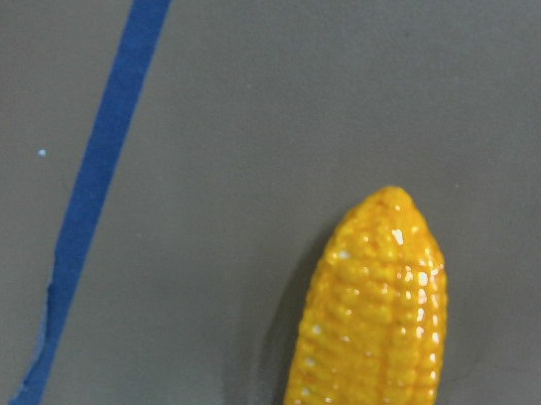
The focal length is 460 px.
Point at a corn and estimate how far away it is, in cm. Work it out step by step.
Position in the image: (374, 319)
Endpoints: (305, 305), (446, 334)
Size in the image = sqrt((446 - 305)^2 + (334 - 305)^2) = 144 px
True size: about 3.9 cm
Depth = focal length * true size / size in the image = 460 * 3.9 / 144 = 12.5 cm
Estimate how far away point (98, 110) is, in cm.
13.6
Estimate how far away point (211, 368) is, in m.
0.15
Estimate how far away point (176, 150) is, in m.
0.14
